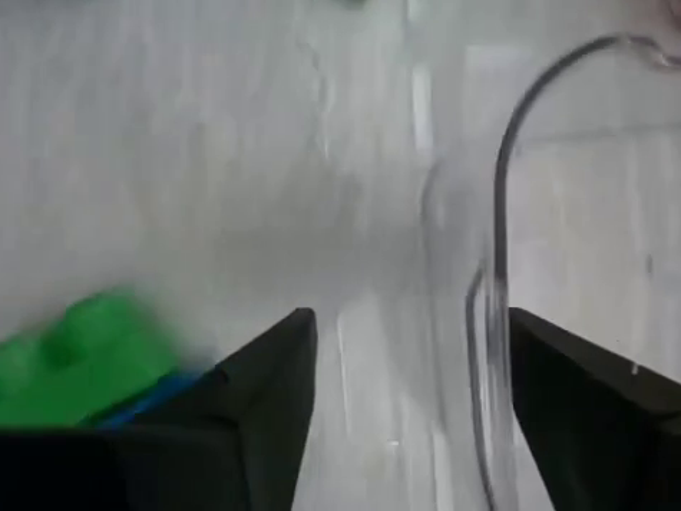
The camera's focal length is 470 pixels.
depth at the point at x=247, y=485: 61 mm
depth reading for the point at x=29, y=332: 196 mm
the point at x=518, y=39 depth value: 195 mm
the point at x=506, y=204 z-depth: 201 mm
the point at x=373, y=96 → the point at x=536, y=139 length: 74 mm
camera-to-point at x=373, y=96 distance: 194 mm
